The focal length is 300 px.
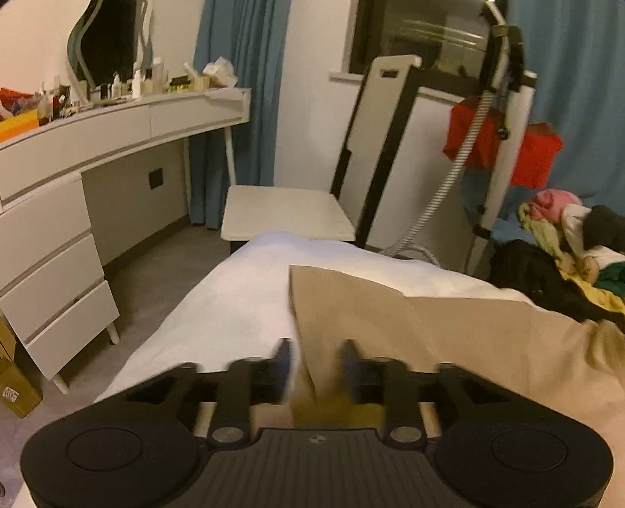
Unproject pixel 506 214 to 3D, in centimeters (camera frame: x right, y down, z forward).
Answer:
(74.4, -16.3, 98.5)

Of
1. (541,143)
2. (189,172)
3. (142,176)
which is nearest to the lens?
(541,143)

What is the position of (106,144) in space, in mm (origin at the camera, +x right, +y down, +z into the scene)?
(-602, -328, 694)

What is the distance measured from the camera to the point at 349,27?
114.3cm

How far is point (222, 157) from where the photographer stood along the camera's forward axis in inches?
61.76

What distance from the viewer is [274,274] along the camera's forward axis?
280 millimetres

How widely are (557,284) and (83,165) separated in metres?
1.398

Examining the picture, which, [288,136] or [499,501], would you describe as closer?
[499,501]

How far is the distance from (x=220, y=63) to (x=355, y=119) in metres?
0.784

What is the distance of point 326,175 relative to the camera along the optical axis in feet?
5.101

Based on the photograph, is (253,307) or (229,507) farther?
(253,307)

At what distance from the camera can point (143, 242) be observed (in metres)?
1.447

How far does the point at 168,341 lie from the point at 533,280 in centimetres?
90.7

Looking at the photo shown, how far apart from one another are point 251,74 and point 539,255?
1522 millimetres

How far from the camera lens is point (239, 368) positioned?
0.297 ft

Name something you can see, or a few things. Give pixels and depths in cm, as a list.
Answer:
- dresser (91, 152): 65.4 cm
- garment steamer stand (512, 147): 57.2 cm
- white chair (287, 209): 102.0 cm

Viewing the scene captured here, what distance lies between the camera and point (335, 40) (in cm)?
119.9

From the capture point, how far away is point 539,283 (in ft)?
2.248
